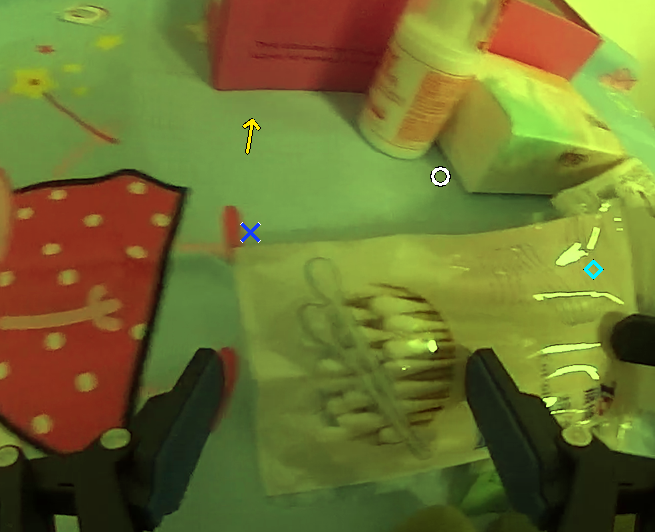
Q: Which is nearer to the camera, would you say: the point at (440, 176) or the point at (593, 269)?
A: The nearer to the camera, of the point at (440, 176) and the point at (593, 269), is the point at (593, 269).
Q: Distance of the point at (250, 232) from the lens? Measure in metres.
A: Judging by eye, the point at (250, 232) is 0.164 metres from the camera.
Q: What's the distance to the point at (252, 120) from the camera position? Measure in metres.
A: From where the picture was taken, the point at (252, 120) is about 0.202 metres away.
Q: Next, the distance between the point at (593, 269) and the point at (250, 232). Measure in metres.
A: A straight line from the point at (593, 269) to the point at (250, 232) would be 0.132 metres long.
